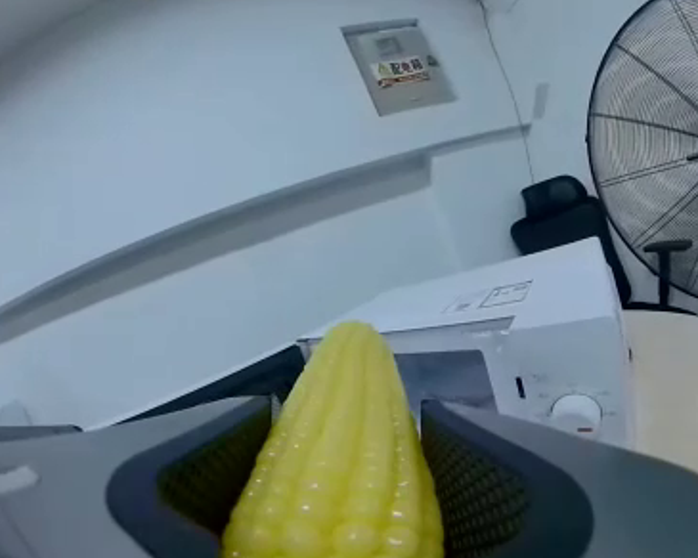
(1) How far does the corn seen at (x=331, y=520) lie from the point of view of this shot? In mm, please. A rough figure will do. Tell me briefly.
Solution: Roughly 59 mm.
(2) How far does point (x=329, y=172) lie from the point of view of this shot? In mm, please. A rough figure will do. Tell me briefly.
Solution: Roughly 1165 mm.
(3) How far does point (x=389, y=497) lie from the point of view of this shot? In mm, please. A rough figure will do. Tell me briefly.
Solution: Roughly 65 mm.
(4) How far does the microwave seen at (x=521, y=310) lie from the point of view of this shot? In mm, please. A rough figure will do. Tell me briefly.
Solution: Roughly 232 mm.
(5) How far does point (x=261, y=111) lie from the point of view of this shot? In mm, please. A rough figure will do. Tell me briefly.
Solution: Roughly 1120 mm.
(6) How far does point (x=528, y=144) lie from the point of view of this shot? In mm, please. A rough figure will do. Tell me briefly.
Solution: Roughly 1323 mm.
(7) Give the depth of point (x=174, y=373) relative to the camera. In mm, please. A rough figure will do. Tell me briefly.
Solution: About 1224 mm from the camera.
